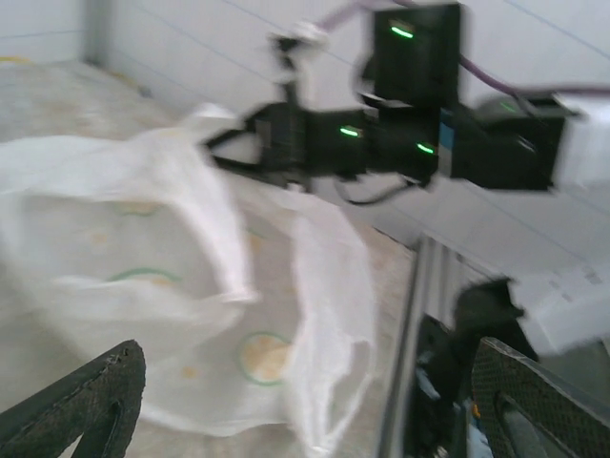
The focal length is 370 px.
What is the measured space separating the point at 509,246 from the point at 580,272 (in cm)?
35.4

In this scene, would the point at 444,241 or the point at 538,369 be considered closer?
the point at 538,369

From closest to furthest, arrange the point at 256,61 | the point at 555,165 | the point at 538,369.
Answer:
the point at 538,369 → the point at 555,165 → the point at 256,61

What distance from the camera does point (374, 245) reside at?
0.62m

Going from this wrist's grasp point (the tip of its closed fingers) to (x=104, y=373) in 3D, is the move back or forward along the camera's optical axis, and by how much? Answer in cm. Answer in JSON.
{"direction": "back", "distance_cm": 1.9}

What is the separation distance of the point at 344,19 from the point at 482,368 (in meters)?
0.61

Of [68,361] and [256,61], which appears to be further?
[256,61]

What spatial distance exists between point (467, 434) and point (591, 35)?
52.1 cm

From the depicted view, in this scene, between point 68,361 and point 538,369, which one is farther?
point 68,361

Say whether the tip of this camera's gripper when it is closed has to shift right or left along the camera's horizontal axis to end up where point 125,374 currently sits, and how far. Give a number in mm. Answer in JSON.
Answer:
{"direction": "left", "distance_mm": 43}

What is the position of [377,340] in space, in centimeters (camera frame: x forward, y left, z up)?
(46.8, -9.3, -13.7)

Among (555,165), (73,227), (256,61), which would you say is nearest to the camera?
(555,165)

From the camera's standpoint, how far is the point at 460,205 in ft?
2.16

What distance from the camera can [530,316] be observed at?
1.086ft

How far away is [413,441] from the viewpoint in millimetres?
378

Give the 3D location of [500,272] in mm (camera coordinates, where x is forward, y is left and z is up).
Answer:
(692, -367, -77)

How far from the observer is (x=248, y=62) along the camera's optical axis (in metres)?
0.66

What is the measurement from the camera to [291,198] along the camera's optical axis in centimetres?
32.2

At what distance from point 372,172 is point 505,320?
0.18m

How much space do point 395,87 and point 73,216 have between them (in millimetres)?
373

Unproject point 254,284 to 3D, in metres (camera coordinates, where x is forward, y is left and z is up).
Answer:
(0.459, 0.060, -0.066)

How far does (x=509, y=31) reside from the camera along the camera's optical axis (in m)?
0.51

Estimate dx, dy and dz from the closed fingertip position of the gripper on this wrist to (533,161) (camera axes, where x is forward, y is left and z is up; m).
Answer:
(0.158, -0.156, 0.080)

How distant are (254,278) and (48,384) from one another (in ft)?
0.76

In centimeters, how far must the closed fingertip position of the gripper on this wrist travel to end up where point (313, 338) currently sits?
16.0

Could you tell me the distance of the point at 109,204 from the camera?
1.495 ft

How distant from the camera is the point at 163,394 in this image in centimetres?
32.3
